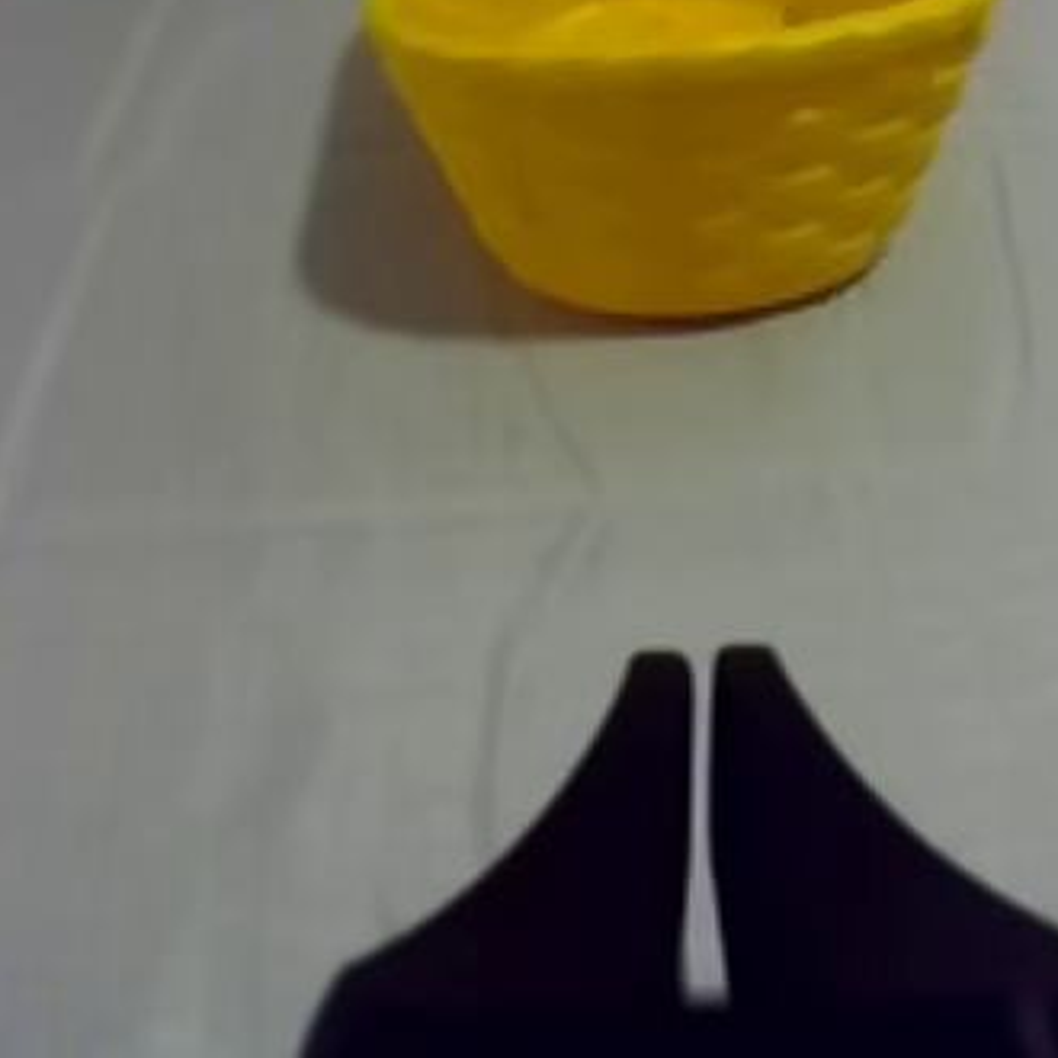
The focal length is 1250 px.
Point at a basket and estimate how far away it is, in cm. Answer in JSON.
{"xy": [681, 126], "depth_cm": 32.7}
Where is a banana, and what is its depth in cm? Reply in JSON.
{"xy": [642, 14], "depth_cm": 51.8}
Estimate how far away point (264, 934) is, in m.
0.273
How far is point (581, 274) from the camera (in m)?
0.386
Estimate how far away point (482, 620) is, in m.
0.335
